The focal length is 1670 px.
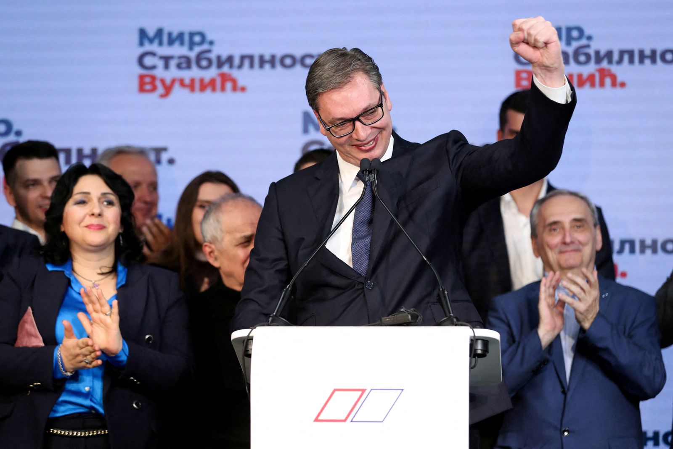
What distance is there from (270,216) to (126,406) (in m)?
1.50

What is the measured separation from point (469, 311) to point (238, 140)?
4802 millimetres

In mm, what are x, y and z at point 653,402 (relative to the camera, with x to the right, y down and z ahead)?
(1591, 893, 8367)

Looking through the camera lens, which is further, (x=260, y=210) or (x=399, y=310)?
(x=260, y=210)

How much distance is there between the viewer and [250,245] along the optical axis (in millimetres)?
7836

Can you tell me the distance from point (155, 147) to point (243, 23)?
0.84 metres

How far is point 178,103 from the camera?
30.0 feet

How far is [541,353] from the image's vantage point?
22.0 feet

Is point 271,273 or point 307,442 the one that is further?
point 271,273

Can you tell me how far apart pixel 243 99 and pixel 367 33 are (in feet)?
2.51

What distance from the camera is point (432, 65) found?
9.02m

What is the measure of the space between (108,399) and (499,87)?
349 cm

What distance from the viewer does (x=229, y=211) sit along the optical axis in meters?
7.91

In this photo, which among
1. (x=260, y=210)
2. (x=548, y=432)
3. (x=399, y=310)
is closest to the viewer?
(x=399, y=310)

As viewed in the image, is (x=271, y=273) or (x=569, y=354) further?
(x=569, y=354)

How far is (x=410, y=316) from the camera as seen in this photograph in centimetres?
367

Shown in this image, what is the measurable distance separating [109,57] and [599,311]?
349cm

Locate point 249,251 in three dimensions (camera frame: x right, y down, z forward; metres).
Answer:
(-0.41, 0.13, 7.89)

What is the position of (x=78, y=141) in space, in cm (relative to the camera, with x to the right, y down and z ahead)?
(-142, -46, 916)

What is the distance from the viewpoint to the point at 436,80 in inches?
353

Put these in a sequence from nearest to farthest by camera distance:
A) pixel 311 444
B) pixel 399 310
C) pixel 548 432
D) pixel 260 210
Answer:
pixel 311 444 < pixel 399 310 < pixel 548 432 < pixel 260 210

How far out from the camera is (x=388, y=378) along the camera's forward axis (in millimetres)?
3473

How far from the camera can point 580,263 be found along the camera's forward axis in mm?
7348
